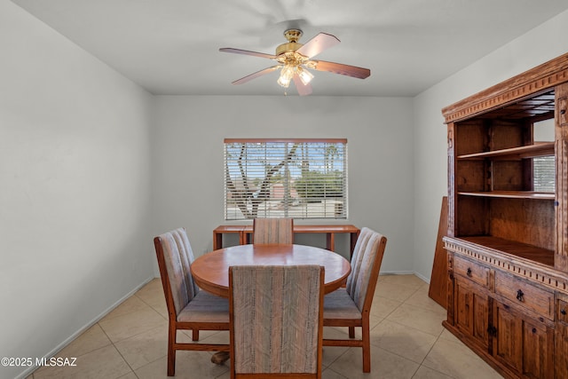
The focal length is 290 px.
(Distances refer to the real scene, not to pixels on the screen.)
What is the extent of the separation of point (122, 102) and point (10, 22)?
4.37 feet

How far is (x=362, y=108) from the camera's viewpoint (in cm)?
403

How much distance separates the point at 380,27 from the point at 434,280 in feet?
8.85

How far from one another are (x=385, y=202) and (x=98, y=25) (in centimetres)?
369

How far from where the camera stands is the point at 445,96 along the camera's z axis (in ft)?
10.9

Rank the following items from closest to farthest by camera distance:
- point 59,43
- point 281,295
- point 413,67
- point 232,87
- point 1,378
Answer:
point 281,295 → point 1,378 → point 59,43 → point 413,67 → point 232,87

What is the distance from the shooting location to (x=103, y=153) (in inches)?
113

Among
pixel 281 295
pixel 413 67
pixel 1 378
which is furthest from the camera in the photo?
pixel 413 67

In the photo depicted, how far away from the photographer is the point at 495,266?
2.03 metres

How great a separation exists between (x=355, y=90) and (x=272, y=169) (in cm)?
152

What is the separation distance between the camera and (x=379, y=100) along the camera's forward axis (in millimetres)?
4023

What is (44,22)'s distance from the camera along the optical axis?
2.14 meters

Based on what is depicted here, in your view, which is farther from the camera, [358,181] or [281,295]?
[358,181]

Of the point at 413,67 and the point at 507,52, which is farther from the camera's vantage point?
the point at 413,67

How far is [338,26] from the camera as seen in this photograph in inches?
86.5

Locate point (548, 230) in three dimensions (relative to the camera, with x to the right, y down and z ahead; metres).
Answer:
(1.91, 0.29, 2.07)

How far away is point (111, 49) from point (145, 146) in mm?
1359

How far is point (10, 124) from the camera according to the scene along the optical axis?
1.87m

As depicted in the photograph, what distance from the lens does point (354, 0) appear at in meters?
1.88

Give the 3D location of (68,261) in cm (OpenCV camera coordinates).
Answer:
(-178, 59, 238)

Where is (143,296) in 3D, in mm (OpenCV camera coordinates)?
(-1628, 1243, 3334)

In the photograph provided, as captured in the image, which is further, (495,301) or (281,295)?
(495,301)

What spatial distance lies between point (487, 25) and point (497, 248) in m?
1.68
